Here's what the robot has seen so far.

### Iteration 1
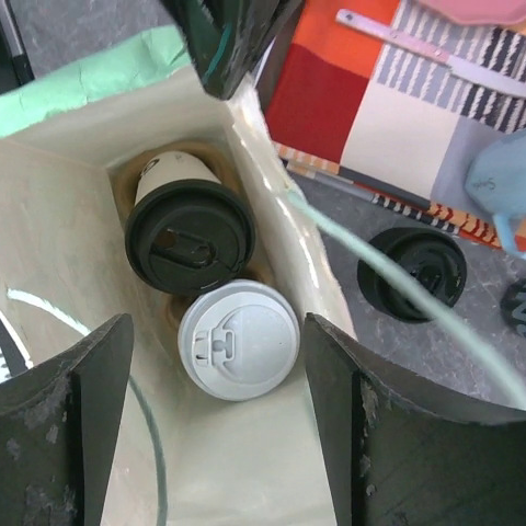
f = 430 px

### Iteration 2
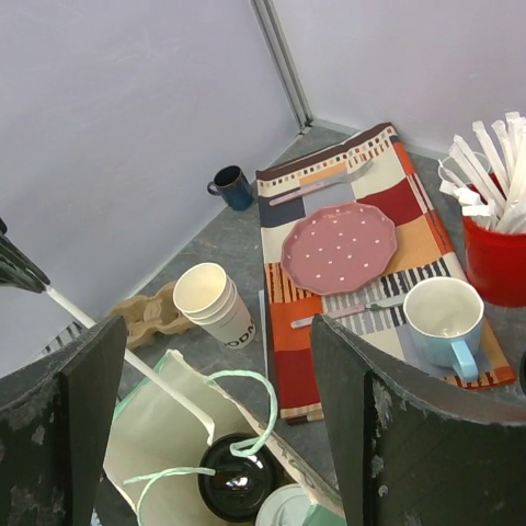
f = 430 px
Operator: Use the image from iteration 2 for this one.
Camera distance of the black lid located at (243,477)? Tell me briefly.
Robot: Its depth is about 455 millimeters.
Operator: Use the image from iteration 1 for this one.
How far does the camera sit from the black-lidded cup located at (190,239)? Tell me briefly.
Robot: About 290 millimeters.
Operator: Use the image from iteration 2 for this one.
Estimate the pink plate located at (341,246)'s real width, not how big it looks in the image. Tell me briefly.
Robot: Probably around 195 millimeters.
